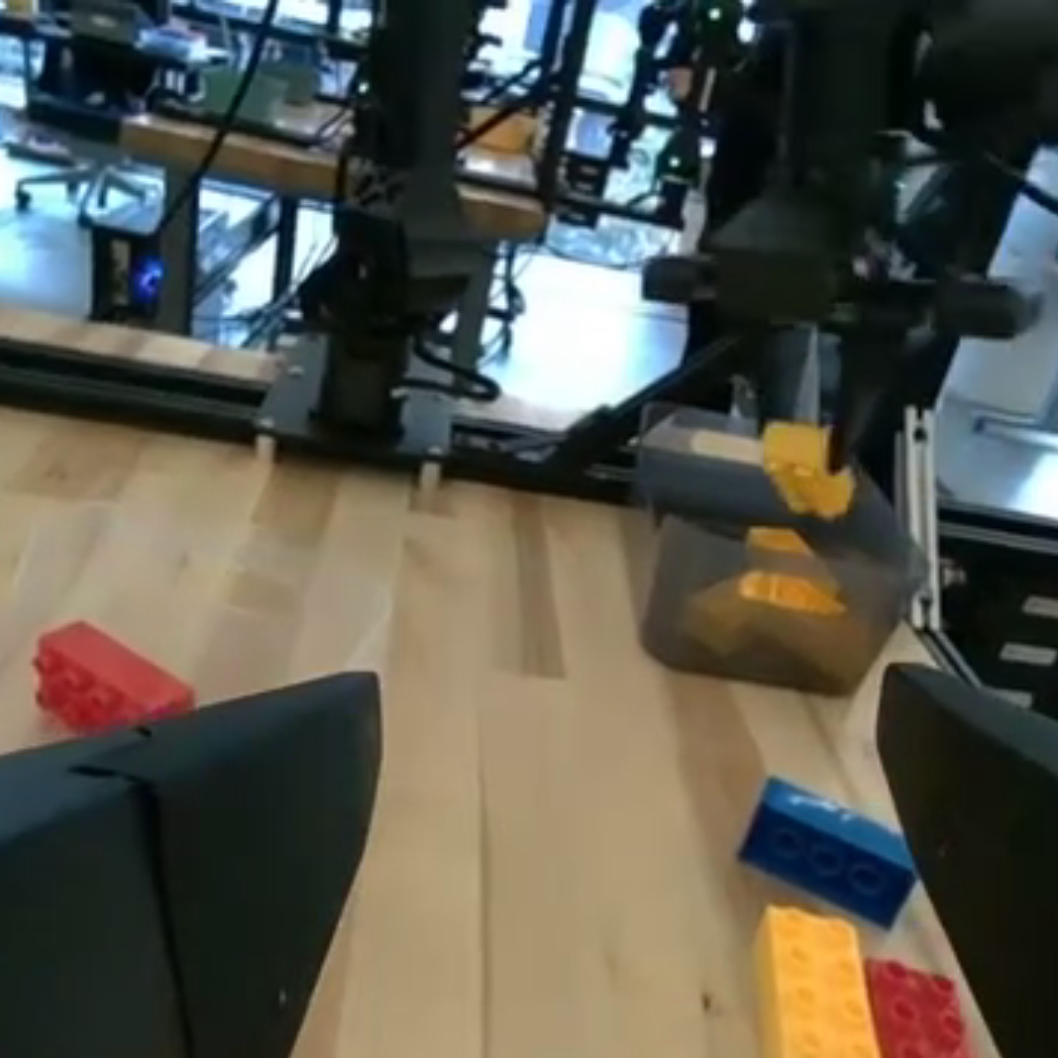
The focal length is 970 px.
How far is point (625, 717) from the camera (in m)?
0.462
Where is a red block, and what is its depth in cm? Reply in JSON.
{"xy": [910, 997], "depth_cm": 32.1}
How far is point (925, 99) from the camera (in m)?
0.395
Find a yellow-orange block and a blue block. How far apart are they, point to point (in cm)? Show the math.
Yellow-orange block: pixel (812, 991), depth ≈ 31.2 cm
Blue block: pixel (818, 845), depth ≈ 37.5 cm
Offset in the image plane ≈ 3.4 cm
Depth offset = 37.5 - 31.2 = 6.3 cm
Total distance = √(offset in the image plane² + depth offset²) = √(3.4² + 6.3²) = 7.2 cm
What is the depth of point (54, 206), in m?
3.992
